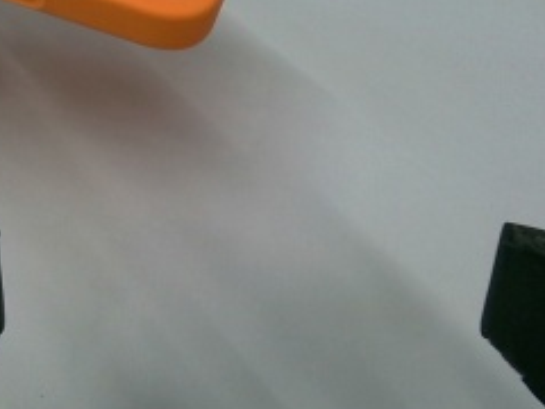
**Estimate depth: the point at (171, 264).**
15.7 centimetres

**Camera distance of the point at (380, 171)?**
19.8 centimetres

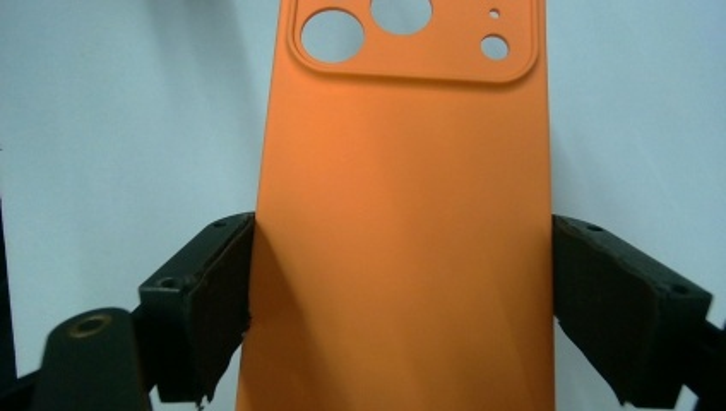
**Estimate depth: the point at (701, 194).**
16.6 centimetres

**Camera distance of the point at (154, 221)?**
16.2 centimetres

